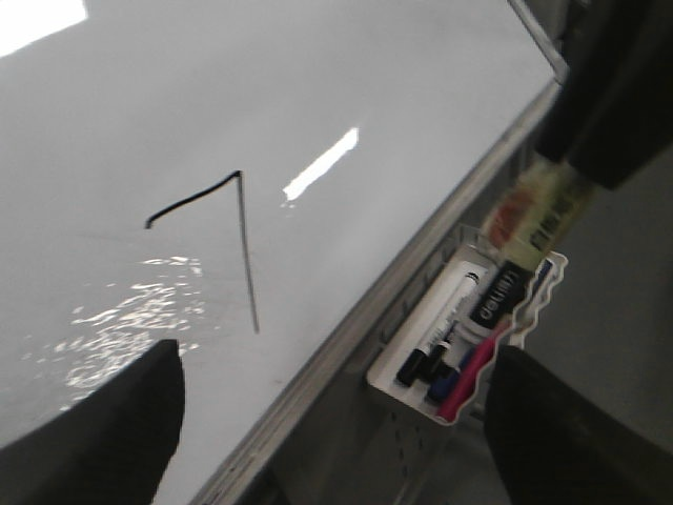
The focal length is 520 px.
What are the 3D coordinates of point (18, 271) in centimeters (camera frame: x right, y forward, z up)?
(-14.4, 23.6, -1.8)

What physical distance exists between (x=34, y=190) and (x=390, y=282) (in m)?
0.211

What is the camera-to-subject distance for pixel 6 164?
24.4cm

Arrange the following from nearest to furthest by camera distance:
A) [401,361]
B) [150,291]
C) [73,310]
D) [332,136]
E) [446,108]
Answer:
[73,310] → [150,291] → [332,136] → [446,108] → [401,361]

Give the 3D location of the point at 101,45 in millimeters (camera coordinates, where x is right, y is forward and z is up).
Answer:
(-127, 282, 100)

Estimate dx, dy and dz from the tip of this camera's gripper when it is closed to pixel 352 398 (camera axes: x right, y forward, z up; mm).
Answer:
(14, 335, -112)

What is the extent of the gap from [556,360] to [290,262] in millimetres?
1125

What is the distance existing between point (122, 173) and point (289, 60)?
13.9 centimetres

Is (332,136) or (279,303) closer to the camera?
(279,303)

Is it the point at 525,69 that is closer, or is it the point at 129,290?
the point at 129,290

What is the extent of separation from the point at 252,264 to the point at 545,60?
0.388m

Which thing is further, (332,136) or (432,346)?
(432,346)

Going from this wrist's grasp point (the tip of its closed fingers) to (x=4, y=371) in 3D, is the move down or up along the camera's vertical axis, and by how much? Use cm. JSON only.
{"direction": "down", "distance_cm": 2.7}

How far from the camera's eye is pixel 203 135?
11.88 inches

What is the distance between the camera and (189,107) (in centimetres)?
30.1

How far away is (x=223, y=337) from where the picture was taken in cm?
28.0

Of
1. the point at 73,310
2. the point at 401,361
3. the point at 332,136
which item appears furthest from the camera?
the point at 401,361

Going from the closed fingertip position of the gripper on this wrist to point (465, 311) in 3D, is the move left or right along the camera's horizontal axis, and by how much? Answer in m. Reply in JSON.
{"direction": "right", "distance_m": 0.052}

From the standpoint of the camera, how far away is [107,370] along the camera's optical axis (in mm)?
247

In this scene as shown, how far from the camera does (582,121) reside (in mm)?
174

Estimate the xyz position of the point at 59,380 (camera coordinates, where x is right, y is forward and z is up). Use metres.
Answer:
(-0.125, 0.235, -0.067)

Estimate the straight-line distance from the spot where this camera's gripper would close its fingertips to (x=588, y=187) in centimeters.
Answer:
11.7

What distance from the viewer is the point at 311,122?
1.136 feet

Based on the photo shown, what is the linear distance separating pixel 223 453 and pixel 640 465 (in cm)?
23.2

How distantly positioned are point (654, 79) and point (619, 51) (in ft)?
0.070

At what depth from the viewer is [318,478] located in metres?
0.440

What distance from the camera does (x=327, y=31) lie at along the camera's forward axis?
373 millimetres
